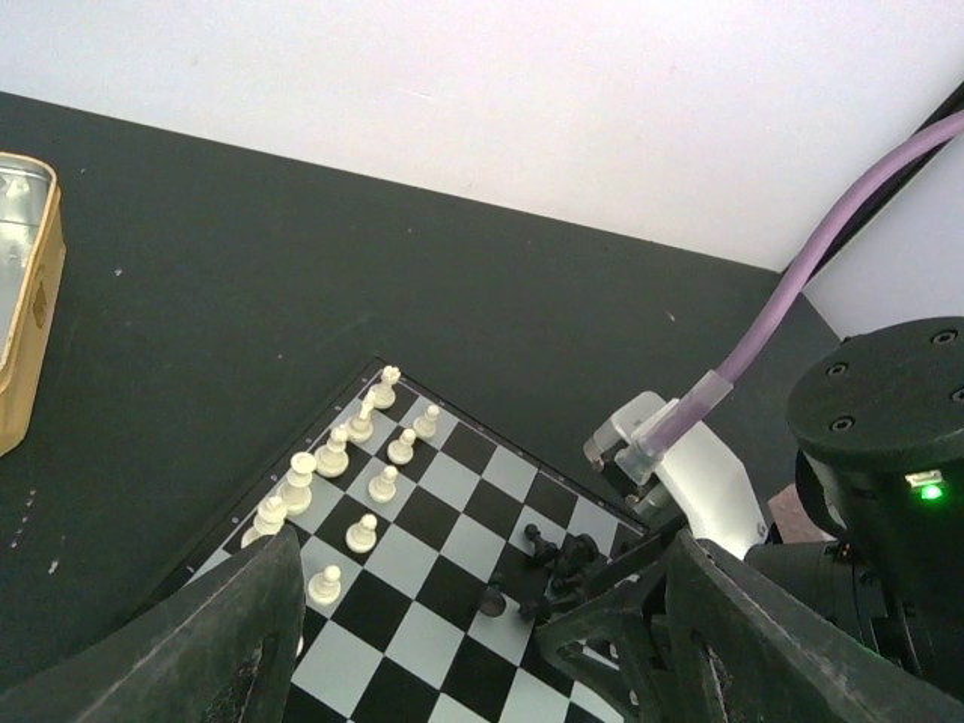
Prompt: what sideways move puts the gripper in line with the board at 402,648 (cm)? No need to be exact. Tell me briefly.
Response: 4 cm to the left, roughly.

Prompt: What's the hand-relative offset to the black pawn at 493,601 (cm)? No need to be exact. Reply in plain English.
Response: 0 cm to the right, 18 cm down and 15 cm forward in the hand's frame.

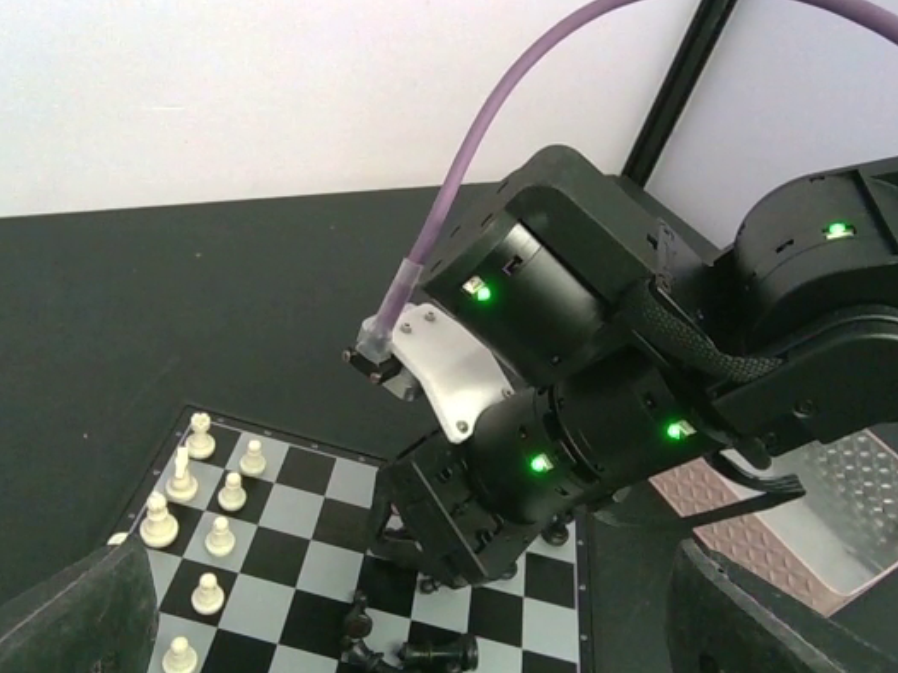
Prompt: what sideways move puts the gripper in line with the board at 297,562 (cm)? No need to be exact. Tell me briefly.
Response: 6 cm to the left, roughly.

